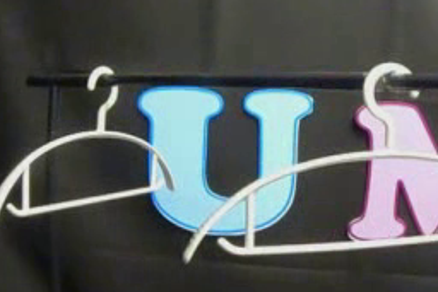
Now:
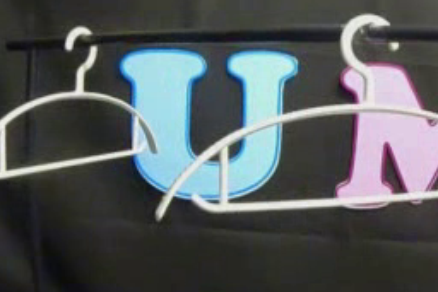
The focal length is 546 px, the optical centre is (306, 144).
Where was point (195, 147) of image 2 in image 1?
[212, 184]
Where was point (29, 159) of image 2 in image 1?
[51, 196]
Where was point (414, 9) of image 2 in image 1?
[428, 45]
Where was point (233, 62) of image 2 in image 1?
[250, 100]
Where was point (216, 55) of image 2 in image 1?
[234, 94]
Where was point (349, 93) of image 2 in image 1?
[364, 132]
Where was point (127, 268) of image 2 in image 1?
out of view
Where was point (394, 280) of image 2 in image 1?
out of view
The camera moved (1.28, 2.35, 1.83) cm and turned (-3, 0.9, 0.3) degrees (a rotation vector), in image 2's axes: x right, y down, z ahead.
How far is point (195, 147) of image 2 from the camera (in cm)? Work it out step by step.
In image 1: (212, 184)
Lens distortion: too large to triangulate
Depth by eye ≈ 100.7 cm
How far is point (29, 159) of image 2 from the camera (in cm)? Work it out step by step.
In image 1: (51, 196)
Lens distortion: too large to triangulate
Depth by eye ≈ 95.8 cm
